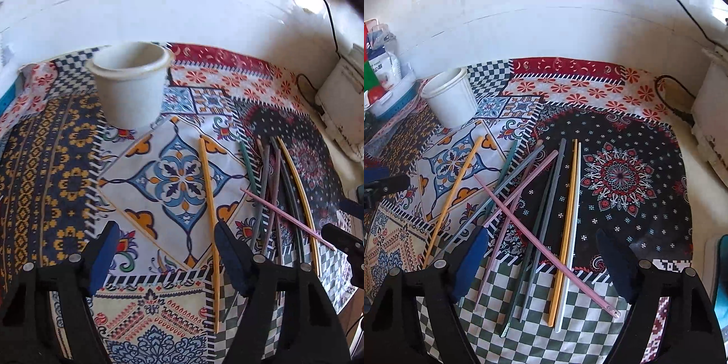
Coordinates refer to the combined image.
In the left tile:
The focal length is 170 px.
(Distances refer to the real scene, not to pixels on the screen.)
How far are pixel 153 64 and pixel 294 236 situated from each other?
267 millimetres

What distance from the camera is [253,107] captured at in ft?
0.915

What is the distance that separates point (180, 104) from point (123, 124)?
9.8cm

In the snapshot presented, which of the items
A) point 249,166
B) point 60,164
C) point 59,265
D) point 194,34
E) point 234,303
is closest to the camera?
point 59,265

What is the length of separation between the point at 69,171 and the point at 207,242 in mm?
180

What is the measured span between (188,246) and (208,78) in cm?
29.8

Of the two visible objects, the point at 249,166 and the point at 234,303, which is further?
the point at 249,166

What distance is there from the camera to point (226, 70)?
0.314 m

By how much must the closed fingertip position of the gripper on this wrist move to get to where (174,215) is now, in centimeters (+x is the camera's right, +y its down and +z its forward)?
(0.4, 0.2, 4.8)

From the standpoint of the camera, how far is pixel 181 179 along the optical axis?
19.5 centimetres

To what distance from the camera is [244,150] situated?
223mm

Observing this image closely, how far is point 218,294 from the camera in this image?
0.489 feet

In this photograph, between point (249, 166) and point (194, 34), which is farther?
point (194, 34)

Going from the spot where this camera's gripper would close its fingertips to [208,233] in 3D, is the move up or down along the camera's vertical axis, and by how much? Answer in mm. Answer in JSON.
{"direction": "down", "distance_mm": 21}

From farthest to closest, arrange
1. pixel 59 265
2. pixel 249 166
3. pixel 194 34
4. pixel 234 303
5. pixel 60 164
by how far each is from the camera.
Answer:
1. pixel 194 34
2. pixel 249 166
3. pixel 60 164
4. pixel 234 303
5. pixel 59 265

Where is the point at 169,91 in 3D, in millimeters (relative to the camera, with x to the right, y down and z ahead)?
(-17, -148, 255)

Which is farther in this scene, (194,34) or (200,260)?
(194,34)

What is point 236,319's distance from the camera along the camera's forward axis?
0.465 feet

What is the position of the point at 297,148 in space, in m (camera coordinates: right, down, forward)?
(0.214, -0.060, 0.260)

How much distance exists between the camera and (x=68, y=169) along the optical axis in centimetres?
17.6

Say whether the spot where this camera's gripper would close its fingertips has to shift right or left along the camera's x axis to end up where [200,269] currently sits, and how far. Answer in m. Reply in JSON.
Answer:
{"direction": "right", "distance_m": 0.032}

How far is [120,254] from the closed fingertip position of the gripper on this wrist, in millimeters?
66

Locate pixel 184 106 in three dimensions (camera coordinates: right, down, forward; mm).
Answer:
(5, -115, 245)

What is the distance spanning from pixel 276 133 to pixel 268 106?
0.071m

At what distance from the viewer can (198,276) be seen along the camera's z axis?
6.23 inches

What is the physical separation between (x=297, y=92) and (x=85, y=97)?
50.9cm

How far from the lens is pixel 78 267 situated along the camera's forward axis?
0.062 m
